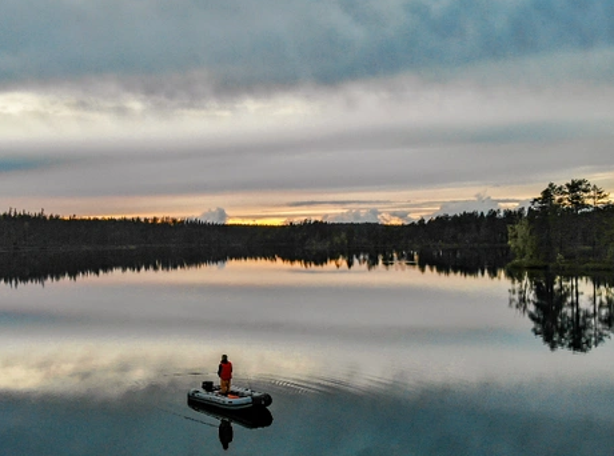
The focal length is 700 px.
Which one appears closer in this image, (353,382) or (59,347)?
(353,382)

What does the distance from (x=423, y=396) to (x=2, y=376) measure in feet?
69.8

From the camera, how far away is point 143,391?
31.2 m

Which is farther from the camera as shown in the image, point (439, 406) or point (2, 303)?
point (2, 303)

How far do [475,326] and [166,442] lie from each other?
34.5 metres

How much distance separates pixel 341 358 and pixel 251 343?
7.59 meters

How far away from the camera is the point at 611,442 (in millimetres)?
24930

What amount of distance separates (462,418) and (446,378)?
7667 mm

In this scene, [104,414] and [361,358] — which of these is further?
[361,358]

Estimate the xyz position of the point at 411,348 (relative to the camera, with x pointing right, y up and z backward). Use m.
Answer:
(6.34, -7.43, -43.23)

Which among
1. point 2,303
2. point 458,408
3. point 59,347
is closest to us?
point 458,408

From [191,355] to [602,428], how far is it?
2240cm

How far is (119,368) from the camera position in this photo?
120 ft

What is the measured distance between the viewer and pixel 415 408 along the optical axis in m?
28.6

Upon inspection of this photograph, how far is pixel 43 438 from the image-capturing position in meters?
24.1

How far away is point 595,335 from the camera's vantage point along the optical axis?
4991cm

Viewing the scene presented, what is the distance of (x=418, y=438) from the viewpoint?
2442 cm

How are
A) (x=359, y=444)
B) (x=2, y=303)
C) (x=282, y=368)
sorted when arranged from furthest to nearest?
1. (x=2, y=303)
2. (x=282, y=368)
3. (x=359, y=444)

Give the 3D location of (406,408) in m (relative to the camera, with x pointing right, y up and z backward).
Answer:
(4.00, -7.37, -28.58)

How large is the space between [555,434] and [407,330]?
2568 centimetres

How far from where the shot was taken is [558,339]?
47852mm

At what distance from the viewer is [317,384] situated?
107 ft

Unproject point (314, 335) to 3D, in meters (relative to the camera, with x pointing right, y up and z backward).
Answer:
(0.47, -7.46, -48.22)
